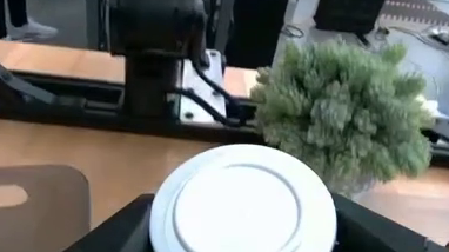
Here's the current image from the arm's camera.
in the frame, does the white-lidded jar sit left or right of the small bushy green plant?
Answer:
left
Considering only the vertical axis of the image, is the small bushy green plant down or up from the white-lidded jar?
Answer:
up
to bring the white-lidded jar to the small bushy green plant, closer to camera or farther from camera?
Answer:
farther
